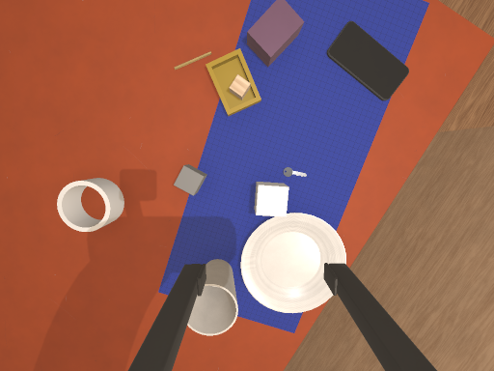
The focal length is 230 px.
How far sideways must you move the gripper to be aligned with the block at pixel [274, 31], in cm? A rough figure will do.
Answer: Right 3 cm.
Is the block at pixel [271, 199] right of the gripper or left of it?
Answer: Right.
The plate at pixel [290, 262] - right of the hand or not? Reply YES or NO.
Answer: YES.
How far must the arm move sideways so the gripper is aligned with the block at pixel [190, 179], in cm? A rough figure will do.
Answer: Left 11 cm.
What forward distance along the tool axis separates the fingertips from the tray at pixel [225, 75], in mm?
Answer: Around 324 mm.
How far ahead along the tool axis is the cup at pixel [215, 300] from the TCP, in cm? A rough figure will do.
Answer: Around 27 cm.
